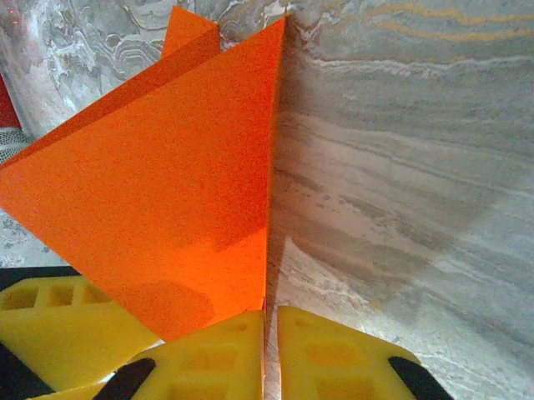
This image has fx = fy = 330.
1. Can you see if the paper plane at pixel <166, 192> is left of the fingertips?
yes
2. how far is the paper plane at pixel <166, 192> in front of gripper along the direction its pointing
0.8 inches
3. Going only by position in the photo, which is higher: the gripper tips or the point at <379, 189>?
the point at <379, 189>
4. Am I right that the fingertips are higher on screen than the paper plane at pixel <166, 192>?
no
